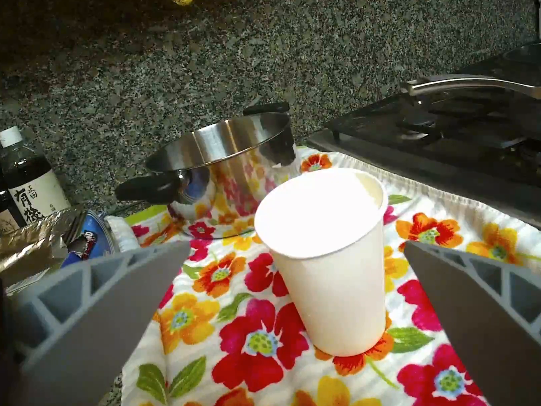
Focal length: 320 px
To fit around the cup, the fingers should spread 2.6 inches.
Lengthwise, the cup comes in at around 4.9 inches.
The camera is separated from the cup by 6.5 inches.
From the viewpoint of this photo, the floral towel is 8.1 inches away.
